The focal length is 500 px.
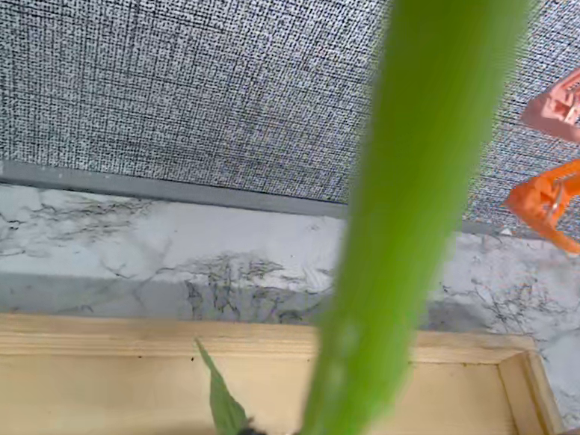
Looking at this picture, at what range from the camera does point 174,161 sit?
0.54 m

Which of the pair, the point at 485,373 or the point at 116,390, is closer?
the point at 116,390

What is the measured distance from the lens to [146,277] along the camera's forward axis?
18.69 inches

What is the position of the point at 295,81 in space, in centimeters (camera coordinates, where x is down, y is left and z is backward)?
(-12.6, -0.5, -47.9)

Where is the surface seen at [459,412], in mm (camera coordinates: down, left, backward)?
(180, -169, -534)

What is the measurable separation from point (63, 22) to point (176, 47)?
93mm

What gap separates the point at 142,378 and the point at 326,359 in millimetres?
397

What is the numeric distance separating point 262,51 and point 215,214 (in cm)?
17.6

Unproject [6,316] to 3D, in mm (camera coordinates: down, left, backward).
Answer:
(67, 209, -365)

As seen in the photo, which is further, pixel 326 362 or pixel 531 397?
pixel 531 397

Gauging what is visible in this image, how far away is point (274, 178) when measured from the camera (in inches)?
23.22

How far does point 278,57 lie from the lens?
1.490 feet

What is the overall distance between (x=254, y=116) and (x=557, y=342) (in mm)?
453

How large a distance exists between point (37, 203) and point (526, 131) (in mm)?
529

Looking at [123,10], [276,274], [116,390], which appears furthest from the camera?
[276,274]

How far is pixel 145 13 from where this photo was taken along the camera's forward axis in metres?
0.40

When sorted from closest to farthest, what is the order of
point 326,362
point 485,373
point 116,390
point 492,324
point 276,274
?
point 326,362 → point 116,390 → point 276,274 → point 485,373 → point 492,324

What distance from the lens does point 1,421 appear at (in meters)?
0.37

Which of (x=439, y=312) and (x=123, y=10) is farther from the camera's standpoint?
(x=439, y=312)

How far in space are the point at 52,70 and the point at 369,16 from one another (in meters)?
0.28

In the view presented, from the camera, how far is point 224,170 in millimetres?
567

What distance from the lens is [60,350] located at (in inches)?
15.79

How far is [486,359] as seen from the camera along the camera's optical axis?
563mm
